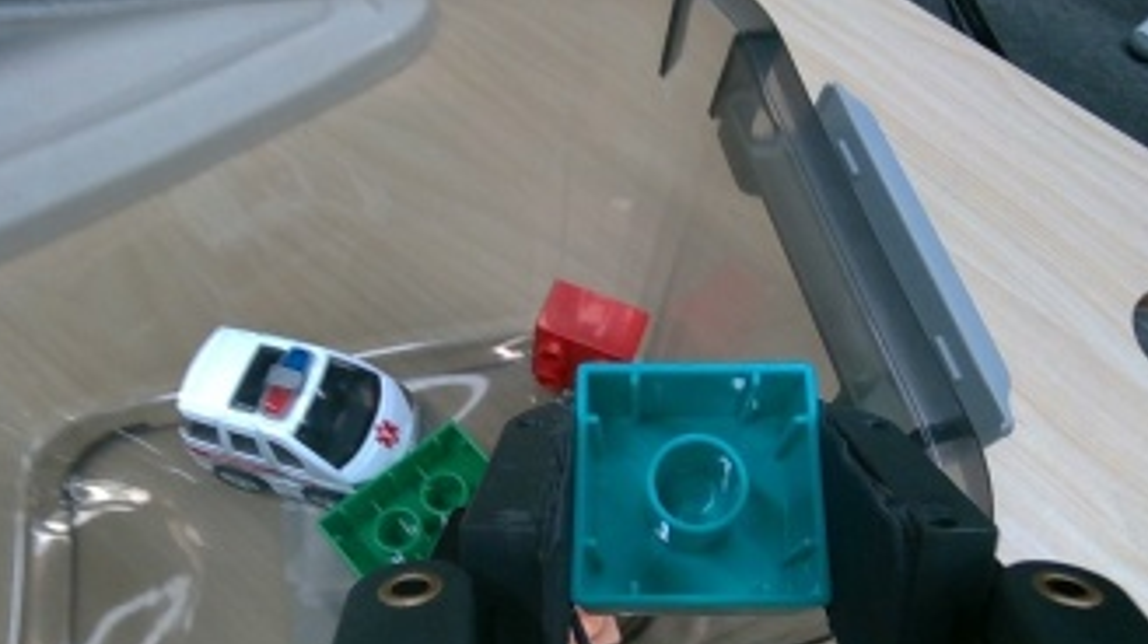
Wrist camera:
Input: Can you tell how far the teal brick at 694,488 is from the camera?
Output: 9.7 cm
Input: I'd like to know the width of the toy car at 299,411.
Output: 4.3 cm
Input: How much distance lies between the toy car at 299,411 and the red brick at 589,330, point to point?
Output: 8.5 cm
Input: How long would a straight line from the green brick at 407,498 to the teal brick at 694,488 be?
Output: 14.1 cm
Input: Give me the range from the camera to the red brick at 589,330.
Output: 23.1 cm
